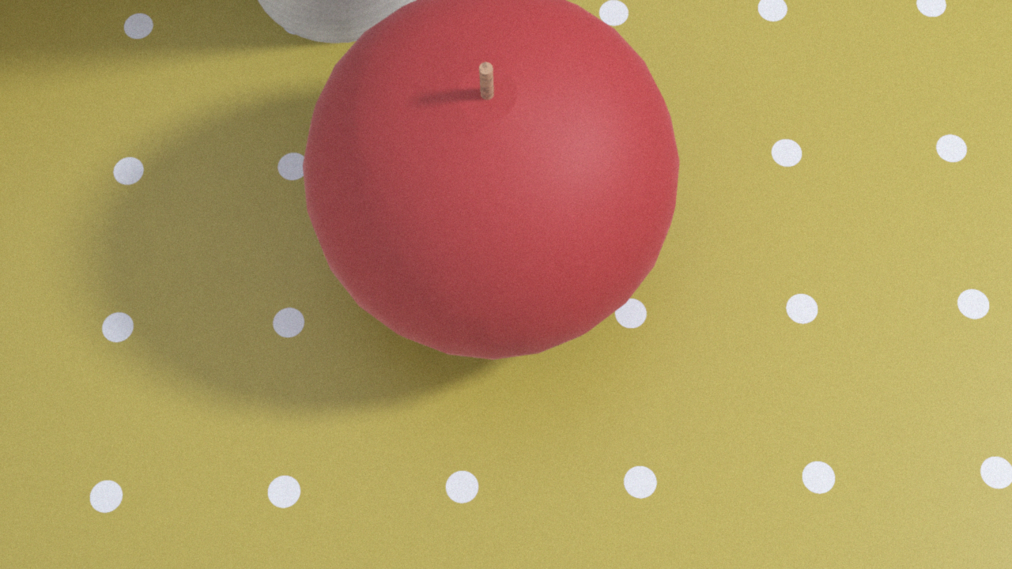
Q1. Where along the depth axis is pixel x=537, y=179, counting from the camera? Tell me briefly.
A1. Depth: 27.3 cm.

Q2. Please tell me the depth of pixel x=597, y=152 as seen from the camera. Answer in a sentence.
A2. The depth is 27.8 cm.

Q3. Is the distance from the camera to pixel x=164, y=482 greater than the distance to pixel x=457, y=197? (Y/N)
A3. Y.

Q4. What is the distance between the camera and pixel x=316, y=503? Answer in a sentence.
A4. That's 32.3 cm.

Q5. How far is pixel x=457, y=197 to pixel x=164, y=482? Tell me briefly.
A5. Around 10.4 cm, point to point.

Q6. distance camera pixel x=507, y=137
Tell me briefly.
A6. Somewhere near 27.4 cm.

